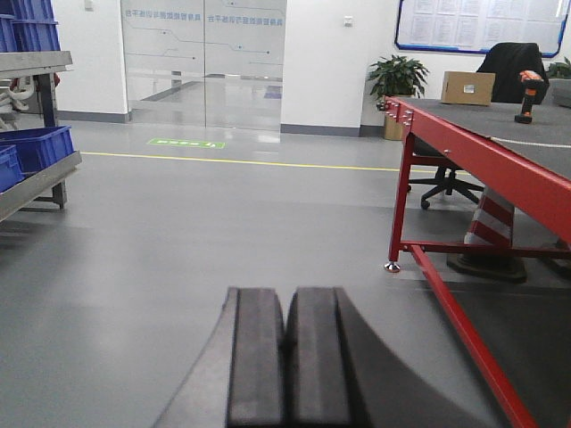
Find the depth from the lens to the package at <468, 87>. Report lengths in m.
It's roughly 2.107 m from the lens.
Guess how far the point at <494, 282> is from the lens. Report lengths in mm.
Estimated at 2062 mm.
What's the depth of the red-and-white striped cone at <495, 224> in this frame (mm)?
It's 2068 mm away.
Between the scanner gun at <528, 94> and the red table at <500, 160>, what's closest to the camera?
That's the red table.
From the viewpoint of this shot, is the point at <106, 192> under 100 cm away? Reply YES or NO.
NO
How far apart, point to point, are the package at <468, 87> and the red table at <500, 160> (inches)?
About 44.2 in apart.
